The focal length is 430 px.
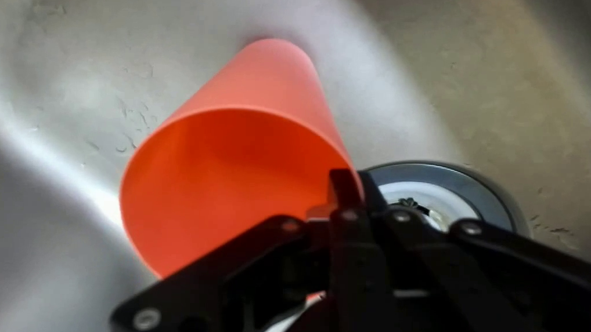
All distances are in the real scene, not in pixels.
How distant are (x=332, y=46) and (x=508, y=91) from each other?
122 mm

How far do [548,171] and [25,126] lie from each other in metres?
0.40

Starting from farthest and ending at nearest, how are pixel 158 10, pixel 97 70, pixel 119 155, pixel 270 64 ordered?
pixel 119 155 → pixel 97 70 → pixel 158 10 → pixel 270 64

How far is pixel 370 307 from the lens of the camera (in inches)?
3.26

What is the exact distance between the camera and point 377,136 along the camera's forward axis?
1.059 feet

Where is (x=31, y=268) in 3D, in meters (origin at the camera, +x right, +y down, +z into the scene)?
(-0.188, 0.073, 0.298)

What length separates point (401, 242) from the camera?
115 millimetres

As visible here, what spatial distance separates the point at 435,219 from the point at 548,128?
0.380ft

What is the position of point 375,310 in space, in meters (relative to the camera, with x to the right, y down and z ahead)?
(0.015, 0.027, 0.082)

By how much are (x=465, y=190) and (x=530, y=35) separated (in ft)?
0.41

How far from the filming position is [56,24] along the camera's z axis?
0.939 feet

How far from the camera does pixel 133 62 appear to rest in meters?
0.30

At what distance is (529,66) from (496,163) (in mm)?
76

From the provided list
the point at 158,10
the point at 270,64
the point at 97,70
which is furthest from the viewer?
the point at 97,70

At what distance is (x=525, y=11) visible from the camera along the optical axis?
0.26m

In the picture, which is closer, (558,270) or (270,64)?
(558,270)

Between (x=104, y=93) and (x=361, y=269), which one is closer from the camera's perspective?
(x=361, y=269)

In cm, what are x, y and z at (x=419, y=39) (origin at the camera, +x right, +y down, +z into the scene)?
(8.1, -8.4, 28.1)

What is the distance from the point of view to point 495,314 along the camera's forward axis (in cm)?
8.2

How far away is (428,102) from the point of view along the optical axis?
0.30m

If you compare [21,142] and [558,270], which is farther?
[21,142]

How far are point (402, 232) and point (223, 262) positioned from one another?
5.1cm

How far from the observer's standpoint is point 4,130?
12.43 inches
